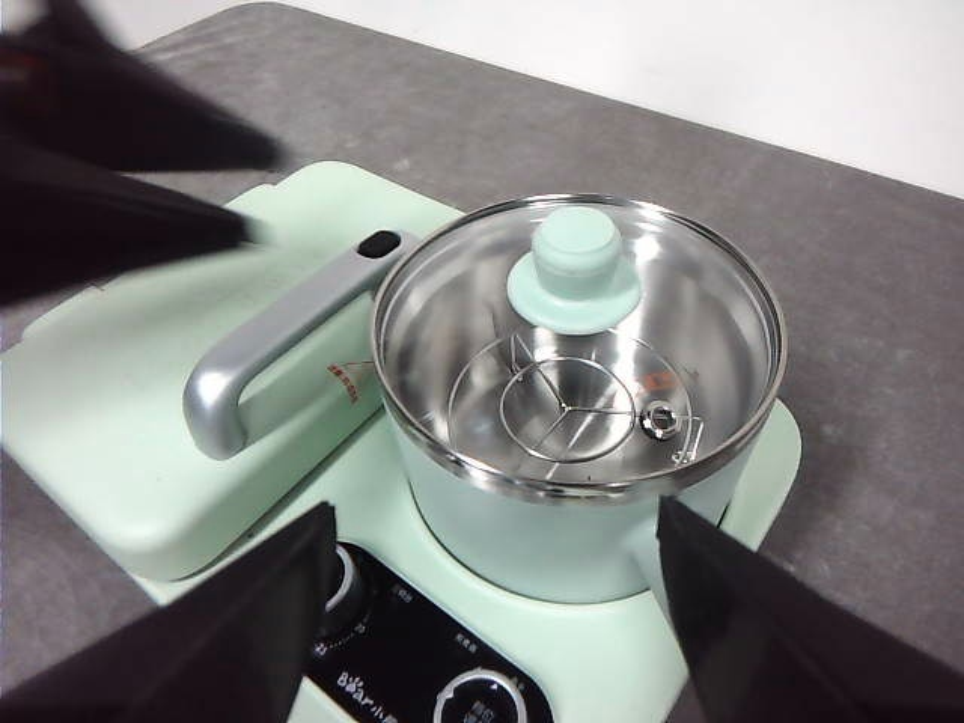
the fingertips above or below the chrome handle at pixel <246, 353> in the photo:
below
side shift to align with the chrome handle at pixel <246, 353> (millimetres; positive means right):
-103
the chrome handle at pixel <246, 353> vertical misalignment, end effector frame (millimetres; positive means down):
27
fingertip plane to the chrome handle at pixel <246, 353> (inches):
6.3
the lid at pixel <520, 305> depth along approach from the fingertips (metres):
0.129
